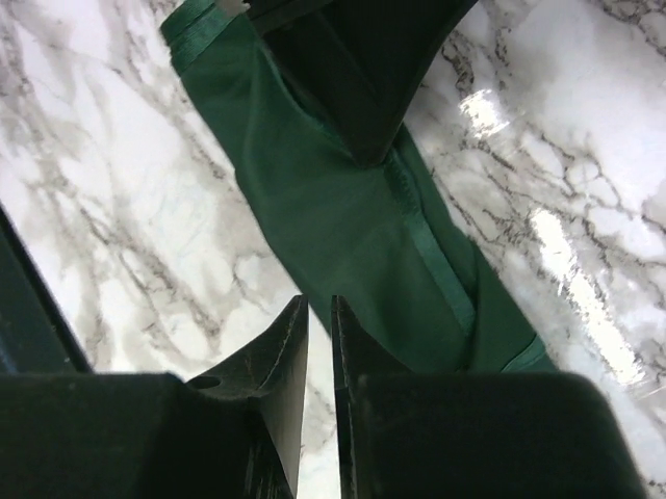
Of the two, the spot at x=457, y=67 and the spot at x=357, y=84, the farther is the spot at x=457, y=67.
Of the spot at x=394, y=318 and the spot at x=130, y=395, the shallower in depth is the spot at x=130, y=395.
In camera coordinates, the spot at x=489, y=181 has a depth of 0.186 m.
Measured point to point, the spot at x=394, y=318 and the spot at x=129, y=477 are 0.181 m apart.
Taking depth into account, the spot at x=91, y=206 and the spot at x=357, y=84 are 0.205 m apart.
